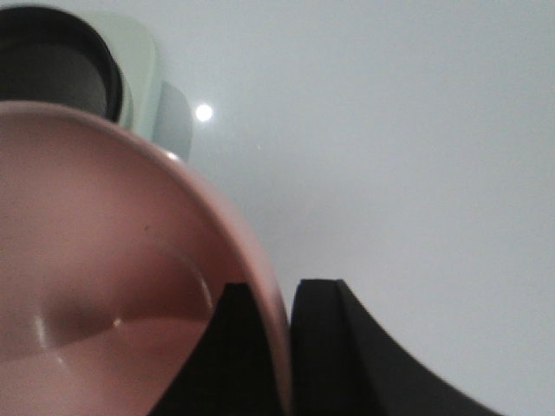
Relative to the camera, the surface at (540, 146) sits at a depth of 33.8cm.
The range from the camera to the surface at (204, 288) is 15.9cm.
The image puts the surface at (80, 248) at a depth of 15.6cm.
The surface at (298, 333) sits 9.3cm from the camera.
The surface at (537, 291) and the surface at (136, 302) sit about 28.3cm from each other.
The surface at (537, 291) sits 30.9cm from the camera.
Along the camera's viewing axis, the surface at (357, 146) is 34.7cm out.
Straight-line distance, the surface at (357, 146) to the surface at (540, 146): 14.1cm.
